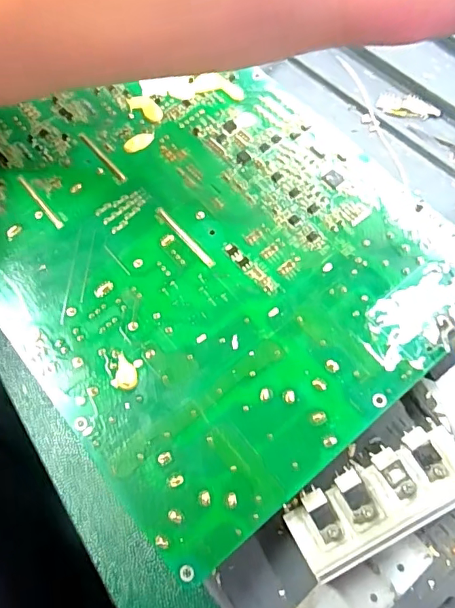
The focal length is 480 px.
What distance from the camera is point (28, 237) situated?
0.869ft

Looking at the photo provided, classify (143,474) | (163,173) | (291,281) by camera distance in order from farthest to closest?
(163,173)
(291,281)
(143,474)

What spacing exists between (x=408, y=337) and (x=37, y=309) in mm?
191

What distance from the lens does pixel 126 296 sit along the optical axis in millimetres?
250

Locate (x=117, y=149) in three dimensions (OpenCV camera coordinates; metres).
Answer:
(-0.067, -0.093, 0.286)

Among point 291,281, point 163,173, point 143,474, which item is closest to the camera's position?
point 143,474

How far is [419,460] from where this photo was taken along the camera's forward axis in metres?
0.231

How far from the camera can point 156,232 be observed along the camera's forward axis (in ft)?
0.866

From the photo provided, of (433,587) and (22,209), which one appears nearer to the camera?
(433,587)

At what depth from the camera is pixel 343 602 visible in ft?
0.741

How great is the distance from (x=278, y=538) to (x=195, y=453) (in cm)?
6.3

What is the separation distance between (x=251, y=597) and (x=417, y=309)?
0.161 metres

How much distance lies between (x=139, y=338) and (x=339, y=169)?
0.148 m

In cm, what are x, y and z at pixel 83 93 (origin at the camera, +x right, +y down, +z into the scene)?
(-9.2, -13.5, 30.1)

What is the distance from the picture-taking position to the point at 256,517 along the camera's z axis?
0.210 metres

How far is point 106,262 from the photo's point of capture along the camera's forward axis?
25.8cm

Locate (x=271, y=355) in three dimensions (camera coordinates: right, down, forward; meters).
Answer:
(0.022, 0.025, 0.237)

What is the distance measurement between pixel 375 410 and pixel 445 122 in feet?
0.681

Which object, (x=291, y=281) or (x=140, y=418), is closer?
(x=140, y=418)

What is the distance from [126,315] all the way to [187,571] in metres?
0.123

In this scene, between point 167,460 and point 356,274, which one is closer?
point 167,460

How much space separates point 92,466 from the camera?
25.7 cm

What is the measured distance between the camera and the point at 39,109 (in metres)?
0.300
